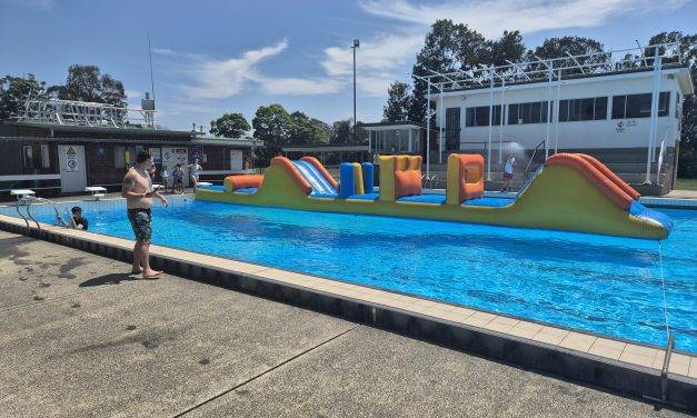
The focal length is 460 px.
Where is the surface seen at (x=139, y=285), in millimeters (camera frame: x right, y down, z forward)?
(-2781, 1013, 6078)

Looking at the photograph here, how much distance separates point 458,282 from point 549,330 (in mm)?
3543

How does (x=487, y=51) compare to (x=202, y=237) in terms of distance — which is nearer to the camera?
(x=202, y=237)

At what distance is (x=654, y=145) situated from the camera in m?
19.2

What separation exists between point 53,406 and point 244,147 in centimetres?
2628

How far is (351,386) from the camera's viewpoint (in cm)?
341

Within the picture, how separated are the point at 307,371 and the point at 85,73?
6263 cm

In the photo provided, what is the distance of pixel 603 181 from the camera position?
37.1 ft

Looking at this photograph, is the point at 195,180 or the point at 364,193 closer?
the point at 364,193

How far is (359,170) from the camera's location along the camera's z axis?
1703 centimetres

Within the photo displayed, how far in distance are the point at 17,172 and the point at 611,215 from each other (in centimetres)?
2296

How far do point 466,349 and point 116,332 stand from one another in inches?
131

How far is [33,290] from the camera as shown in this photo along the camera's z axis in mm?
5891

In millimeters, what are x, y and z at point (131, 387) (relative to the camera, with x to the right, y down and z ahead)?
(-1610, 1325, 3393)

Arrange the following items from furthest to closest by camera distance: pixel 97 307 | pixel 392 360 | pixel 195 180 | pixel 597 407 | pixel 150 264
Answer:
1. pixel 195 180
2. pixel 150 264
3. pixel 97 307
4. pixel 392 360
5. pixel 597 407

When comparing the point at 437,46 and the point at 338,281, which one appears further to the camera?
the point at 437,46

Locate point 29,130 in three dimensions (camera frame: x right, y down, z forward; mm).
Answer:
(-14188, -3485, 20312)

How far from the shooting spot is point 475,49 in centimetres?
4641

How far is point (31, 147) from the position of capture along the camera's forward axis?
65.8 feet

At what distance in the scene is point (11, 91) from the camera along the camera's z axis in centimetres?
4466

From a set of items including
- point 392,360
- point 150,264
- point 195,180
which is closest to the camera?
point 392,360

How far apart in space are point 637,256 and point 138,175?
936 cm

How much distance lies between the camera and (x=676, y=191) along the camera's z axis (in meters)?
20.4
